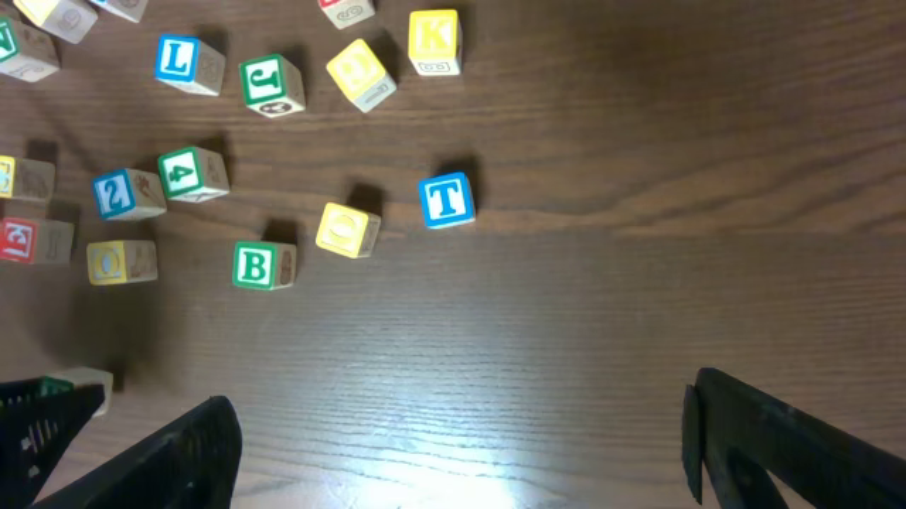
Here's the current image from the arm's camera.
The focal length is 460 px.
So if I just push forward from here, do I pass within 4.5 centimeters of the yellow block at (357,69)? No.
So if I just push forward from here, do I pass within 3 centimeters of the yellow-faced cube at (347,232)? No.
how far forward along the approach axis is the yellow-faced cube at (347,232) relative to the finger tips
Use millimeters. 204 millimeters.
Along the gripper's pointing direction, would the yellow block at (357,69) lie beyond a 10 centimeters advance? Yes.
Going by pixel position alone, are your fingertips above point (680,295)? No.
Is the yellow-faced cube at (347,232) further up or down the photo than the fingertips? Up.
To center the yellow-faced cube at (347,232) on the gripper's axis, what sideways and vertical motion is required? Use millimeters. Left: 67 millimeters, down: 41 millimeters.
